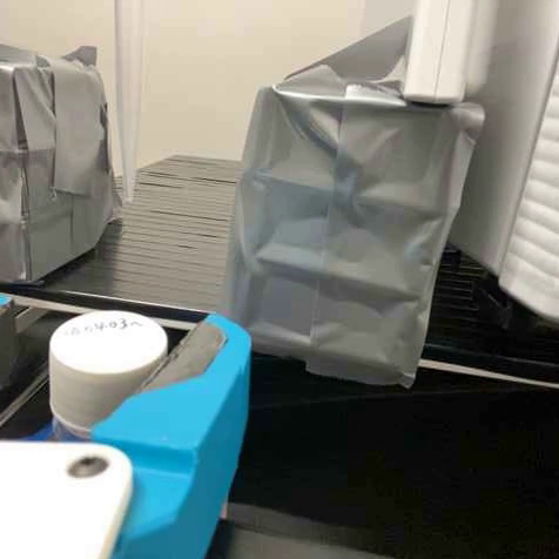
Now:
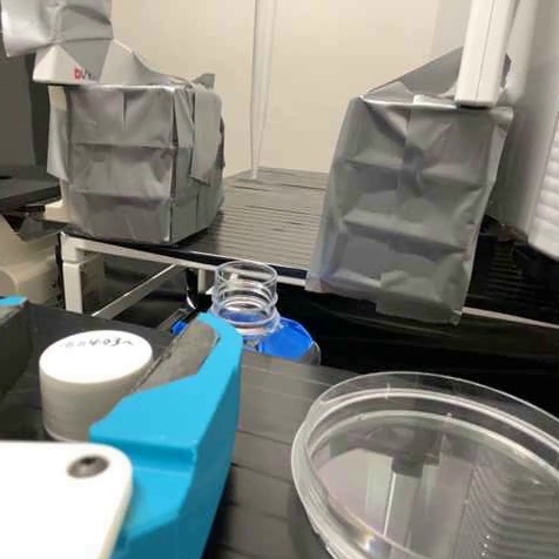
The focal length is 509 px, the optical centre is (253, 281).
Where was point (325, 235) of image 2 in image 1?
[235, 277]
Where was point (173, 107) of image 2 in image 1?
[14, 94]
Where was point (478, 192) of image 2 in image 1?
[436, 222]
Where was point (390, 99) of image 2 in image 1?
[314, 90]
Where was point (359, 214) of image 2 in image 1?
[278, 249]
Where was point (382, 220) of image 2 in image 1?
[309, 257]
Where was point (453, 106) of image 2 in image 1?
[402, 102]
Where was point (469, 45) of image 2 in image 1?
[423, 15]
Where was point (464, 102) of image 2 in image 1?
[418, 98]
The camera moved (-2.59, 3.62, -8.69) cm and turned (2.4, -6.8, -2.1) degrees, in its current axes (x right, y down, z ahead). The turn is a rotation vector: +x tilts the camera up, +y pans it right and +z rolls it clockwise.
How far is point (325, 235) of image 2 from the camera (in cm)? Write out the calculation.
In image 1: (235, 277)
Lens distortion: small
Without the rotation = (235, 277) rotated by (-2.4, 6.8, 2.1) degrees = (295, 299)
Shift in y = 299 − 235 = 64 px
Pixels from centre = 299 − 281 = 18 px
Depth = (focal length × move down − pixels from centre × move ahead) / shift = (509 × 3.62 − 18 × (-8.69)) / 64 = (1842.58 − (-156.42)) / 64 = 1999 / 64 = 31.2 cm
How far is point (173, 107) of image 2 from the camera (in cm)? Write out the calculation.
In image 1: (14, 94)
Lens distortion: small
Without the rotation = (14, 94) rotated by (-2.4, 6.8, 2.1) degrees = (93, 119)
Shift in x = 93 − 173 = -80 px
Pixels from centre = 93 − 253 = -160 px
Depth = (focal length × move right − pixels from centre × move ahead) / shift = (509 × (-2.59) − (-160) × (-8.69)) / (-80) = (-1318.31 − 1390.4) / (-80) = -2708.71 / (-80) = 33.9 cm
